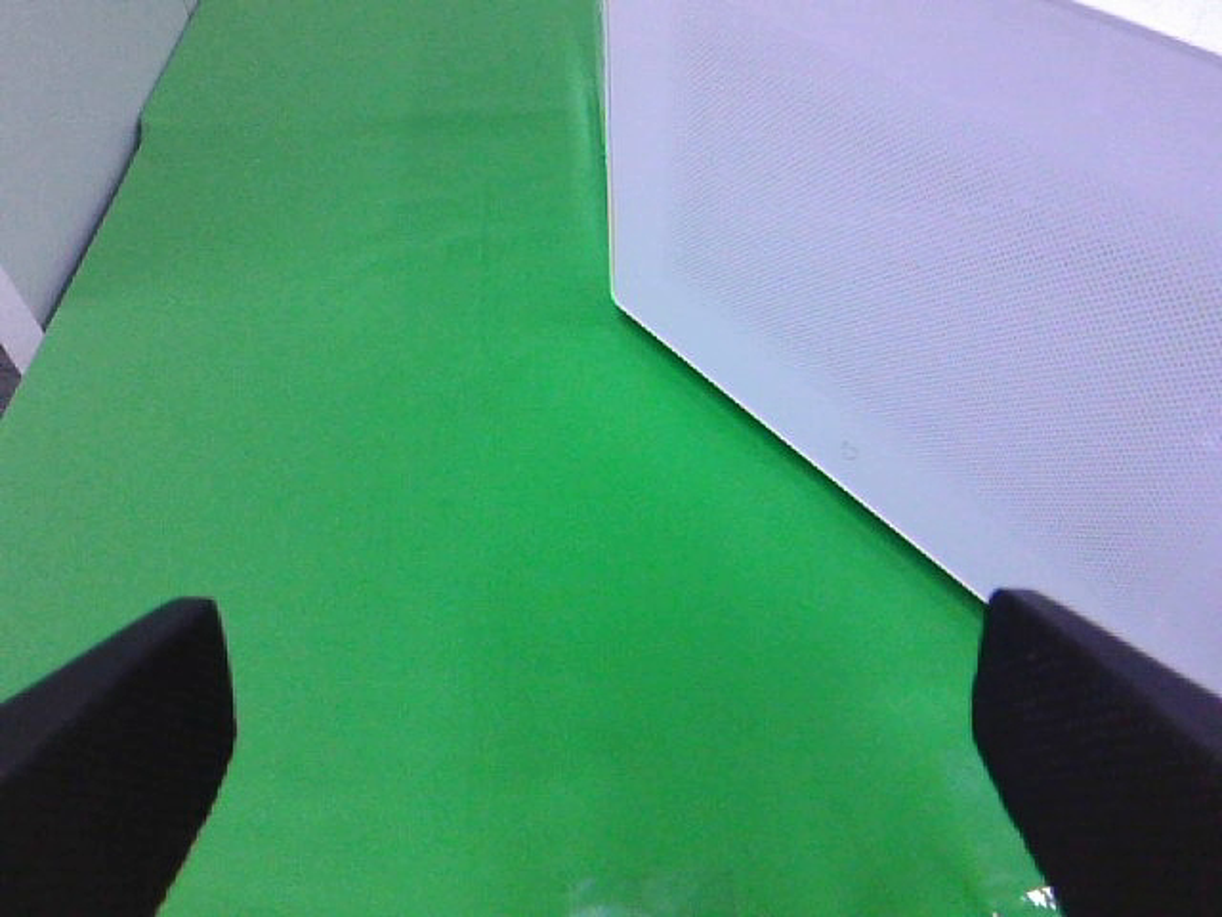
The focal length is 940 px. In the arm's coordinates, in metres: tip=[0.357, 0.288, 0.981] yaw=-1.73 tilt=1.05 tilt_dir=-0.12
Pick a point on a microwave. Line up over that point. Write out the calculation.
Microwave: pixel (917, 285)
Spot straight below the gripper: below the image
Offset right in the image ≈ 0.109 m
Offset up in the image ≈ 0.206 m
Image right, in the arm's axes = (cos(yaw), sin(yaw)) = (cos(-1.73), sin(-1.73)) = (-0.159, -0.987)
Image up, in the arm's axes = (-sin(yaw), cos(yaw)) = (0.987, -0.159)
Move = offset right × image right + offset up × image up = 0.109 × (-0.159, -0.987) + 0.206 × (0.987, -0.159) = (0.186, -0.140) m
Target = tip + move = (0.357, 0.288) + (0.186, -0.140) = (0.543, 0.148) m
Distance to move = √(0.186² + (-0.140)²) = 0.233 m
Lined up before moving (within 0.02 m)? 0.233 ≥ 0.02, so no
